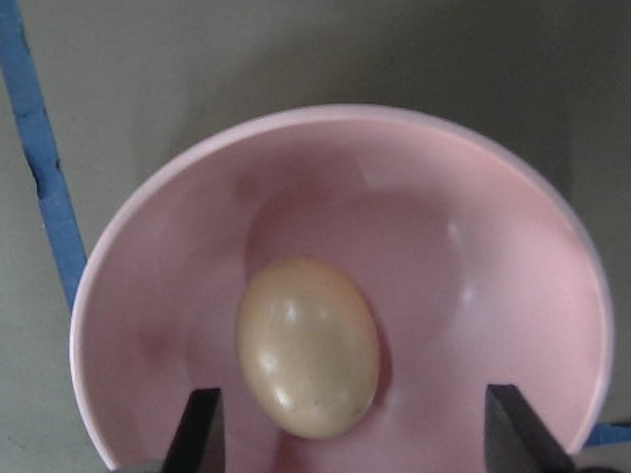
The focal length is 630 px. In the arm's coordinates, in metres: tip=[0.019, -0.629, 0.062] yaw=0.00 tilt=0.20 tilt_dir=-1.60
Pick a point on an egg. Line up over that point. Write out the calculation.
Egg: pixel (305, 333)
Going straight down, the gripper lands at: (345, 366)
Gap right in the picture ~ -0.011 m
Gap up in the picture ~ 0.009 m
Picture right, in the arm's axes = (cos(yaw), sin(yaw)) = (cos(0.00), sin(0.00)) = (1.000, 0.000)
Picture up, in the arm's axes = (-sin(yaw), cos(yaw)) = (0.000, 1.000)
Move = gap right * picture right + gap up * picture up = -0.011 * (1.000, 0.000) + 0.009 * (0.000, 1.000) = (-0.011, 0.009) m
Goal = tip + move = (0.019, -0.629) + (-0.011, 0.009) = (0.008, -0.620) m
Length of the move = sqrt((-0.011)**2 + 0.009**2) = 0.014 m
Already lined up (within 0.02 m)? 0.014 < 0.02, so yes
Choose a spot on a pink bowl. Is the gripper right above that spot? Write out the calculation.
Pink bowl: pixel (476, 267)
Going straight down, the gripper lands at: (345, 366)
Gap right in the picture ~ 0.041 m
Gap up in the picture ~ 0.023 m
Picture right, in the arm's axes = (cos(yaw), sin(yaw)) = (cos(0.00), sin(0.00)) = (1.000, 0.000)
Picture up, in the arm's axes = (-sin(yaw), cos(yaw)) = (0.000, 1.000)
Move = gap right * picture right + gap up * picture up = 0.041 * (1.000, 0.000) + 0.023 * (0.000, 1.000) = (0.041, 0.023) m
Goal = tip + move = (0.019, -0.629) + (0.041, 0.023) = (0.060, -0.606) m
Length of the move = sqrt(0.041**2 + 0.023**2) = 0.047 m
Lined up (within 0.02 m)? 0.047 >= 0.02, so no
